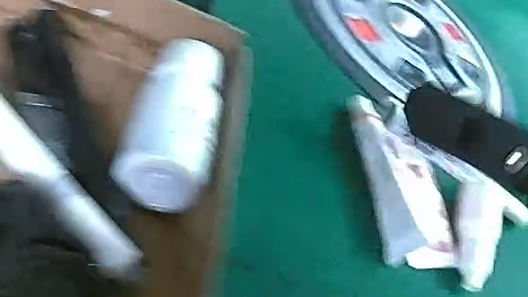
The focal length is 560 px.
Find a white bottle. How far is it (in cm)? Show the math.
Position in the image: (172, 123)
Opposite edges: (130, 111), (218, 139)
Span in pixels = √((218 − 130)² + (139 − 111)²) = 92 px
Real span ≈ 3.6 cm
Depth = focal length × real span / span in pixels = 560 × 3.6 / 92 = 21.9 cm
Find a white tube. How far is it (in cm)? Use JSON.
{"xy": [33, 154], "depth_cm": 18.6}
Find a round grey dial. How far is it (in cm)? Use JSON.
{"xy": [401, 38], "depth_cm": 39.0}
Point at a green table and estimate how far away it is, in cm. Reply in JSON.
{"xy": [320, 235], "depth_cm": 25.9}
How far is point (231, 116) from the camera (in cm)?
22.5
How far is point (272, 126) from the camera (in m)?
0.284
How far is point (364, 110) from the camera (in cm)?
30.5
